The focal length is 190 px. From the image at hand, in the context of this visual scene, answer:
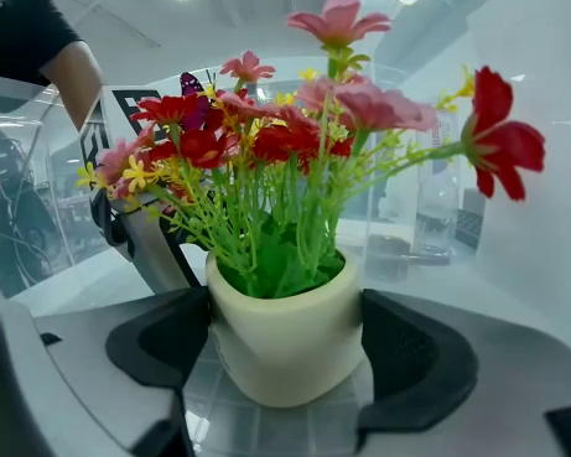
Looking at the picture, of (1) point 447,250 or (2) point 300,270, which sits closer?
(2) point 300,270

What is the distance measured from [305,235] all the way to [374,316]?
0.156 ft

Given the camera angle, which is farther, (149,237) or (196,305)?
(149,237)

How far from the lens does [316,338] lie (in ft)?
0.24

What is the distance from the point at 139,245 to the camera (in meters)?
0.11

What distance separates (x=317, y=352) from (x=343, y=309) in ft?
0.07

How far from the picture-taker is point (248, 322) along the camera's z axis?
0.233ft

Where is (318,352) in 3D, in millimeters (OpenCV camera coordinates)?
(15, 55, 76)

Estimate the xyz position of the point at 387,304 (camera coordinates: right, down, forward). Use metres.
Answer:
(0.042, 0.032, 0.071)

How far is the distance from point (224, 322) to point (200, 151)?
0.07 m

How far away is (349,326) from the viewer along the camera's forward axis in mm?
82

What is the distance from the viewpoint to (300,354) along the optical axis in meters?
0.07

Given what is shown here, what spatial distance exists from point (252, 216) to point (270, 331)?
4.9 cm

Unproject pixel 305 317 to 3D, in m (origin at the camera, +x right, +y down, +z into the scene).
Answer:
(0.008, 0.034, 0.069)

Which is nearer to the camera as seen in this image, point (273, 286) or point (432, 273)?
point (273, 286)

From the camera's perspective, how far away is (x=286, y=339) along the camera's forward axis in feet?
0.23

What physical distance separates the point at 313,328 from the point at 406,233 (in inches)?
11.70

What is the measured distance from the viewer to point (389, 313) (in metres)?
0.07

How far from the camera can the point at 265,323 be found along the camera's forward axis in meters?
0.07

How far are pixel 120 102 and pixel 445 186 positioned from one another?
1.233ft

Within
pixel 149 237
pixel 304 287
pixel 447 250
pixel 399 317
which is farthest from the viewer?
pixel 447 250

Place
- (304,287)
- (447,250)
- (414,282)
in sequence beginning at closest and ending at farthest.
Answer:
(304,287)
(414,282)
(447,250)

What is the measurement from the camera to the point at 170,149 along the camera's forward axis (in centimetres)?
6.0
